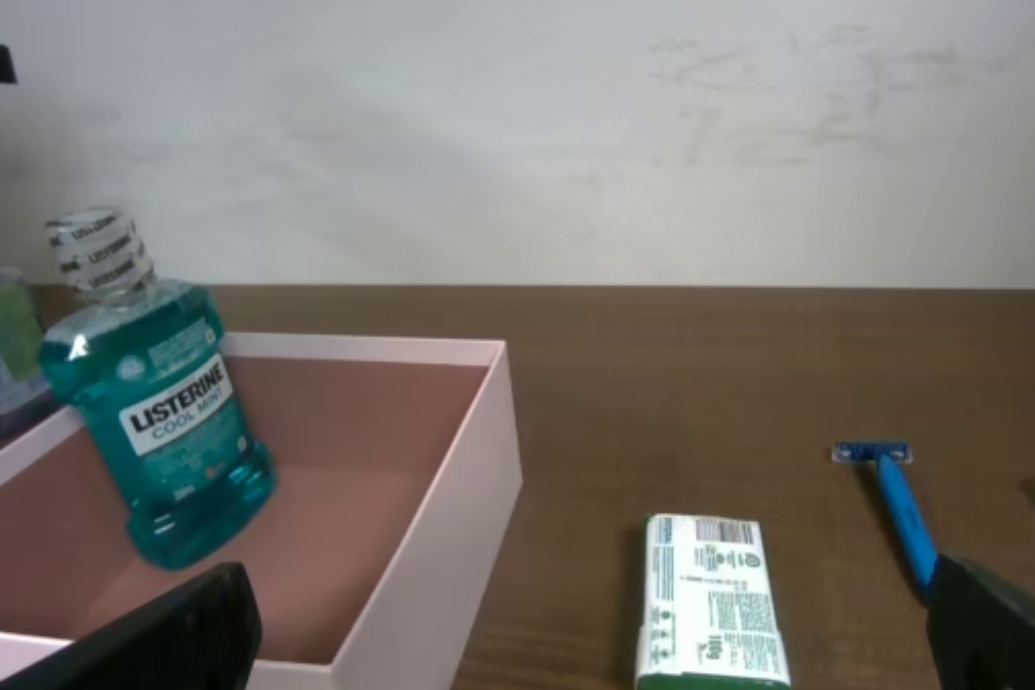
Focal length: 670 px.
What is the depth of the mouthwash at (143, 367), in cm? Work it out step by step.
Actual size ≈ 17.4 cm
Edges: (67, 214), (229, 539)
Apparent size = √((229 − 67)² + (539 − 214)²) = 363 px
Distance from the camera = focal length × actual size ÷ apparent size = 670 × 17.4 ÷ 363 = 32.1 cm
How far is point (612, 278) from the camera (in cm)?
63.0
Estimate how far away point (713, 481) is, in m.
0.377
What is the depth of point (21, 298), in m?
0.452
